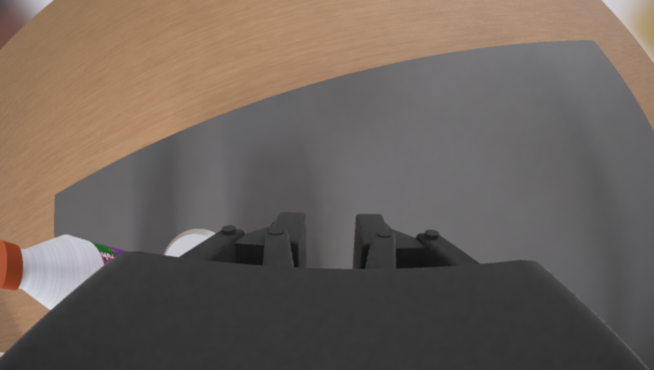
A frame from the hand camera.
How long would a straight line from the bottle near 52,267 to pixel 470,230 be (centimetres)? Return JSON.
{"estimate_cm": 37.5}
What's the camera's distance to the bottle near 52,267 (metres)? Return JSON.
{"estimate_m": 0.112}
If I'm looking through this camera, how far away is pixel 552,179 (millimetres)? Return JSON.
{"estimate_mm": 298}
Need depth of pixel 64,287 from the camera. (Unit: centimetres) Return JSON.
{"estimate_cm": 11.6}
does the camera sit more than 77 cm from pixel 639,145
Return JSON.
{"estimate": false}
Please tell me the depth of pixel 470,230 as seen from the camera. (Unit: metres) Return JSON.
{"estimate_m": 0.280}
